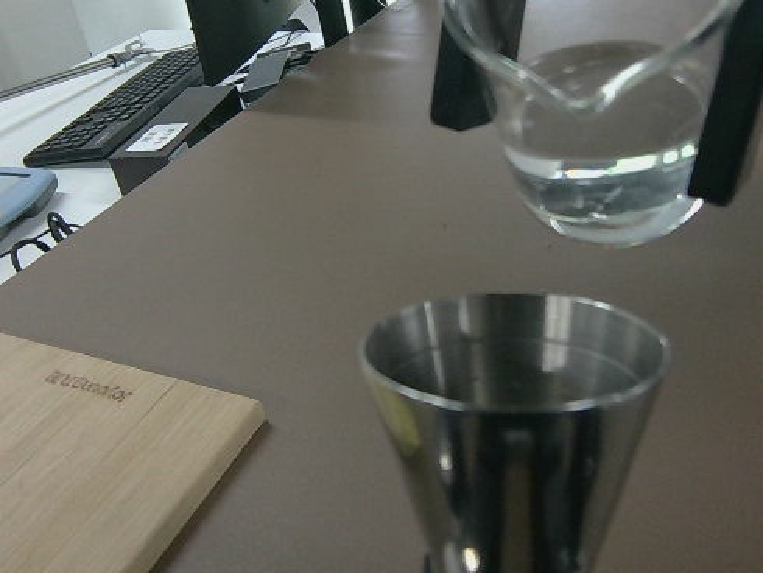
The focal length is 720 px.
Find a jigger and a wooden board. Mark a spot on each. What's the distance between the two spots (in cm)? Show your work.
Jigger: pixel (527, 379), depth ~ 14.1 cm
Wooden board: pixel (86, 456), depth ~ 41.8 cm
Difference in the image plane ~ 25.2 cm
Depth difference = 41.8 - 14.1 = 27.7 cm
Total distance = sqrt(difference in the image plane**2 + depth difference**2) = sqrt(25.2**2 + 27.7**2) = 37.4 cm
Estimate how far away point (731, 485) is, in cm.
37.9
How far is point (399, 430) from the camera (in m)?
0.12
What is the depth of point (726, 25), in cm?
11.6
